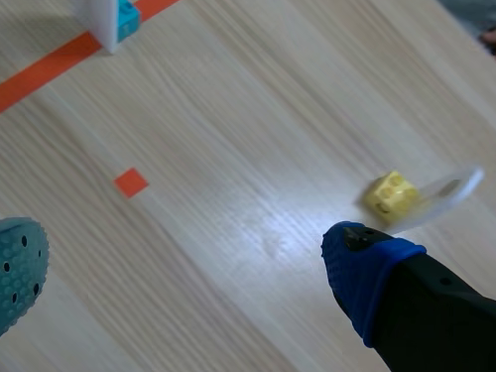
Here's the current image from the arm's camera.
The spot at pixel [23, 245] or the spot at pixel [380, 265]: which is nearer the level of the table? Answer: spot at pixel [23, 245]
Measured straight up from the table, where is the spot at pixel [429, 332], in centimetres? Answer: 23.0
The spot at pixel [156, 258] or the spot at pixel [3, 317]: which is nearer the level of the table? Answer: spot at pixel [156, 258]
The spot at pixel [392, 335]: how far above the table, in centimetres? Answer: 21.5
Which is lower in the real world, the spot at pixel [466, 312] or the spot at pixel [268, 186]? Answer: spot at pixel [268, 186]
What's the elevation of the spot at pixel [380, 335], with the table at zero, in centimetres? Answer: 21.0
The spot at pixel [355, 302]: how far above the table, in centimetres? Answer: 20.5
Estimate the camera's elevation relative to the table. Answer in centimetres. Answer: 30.0
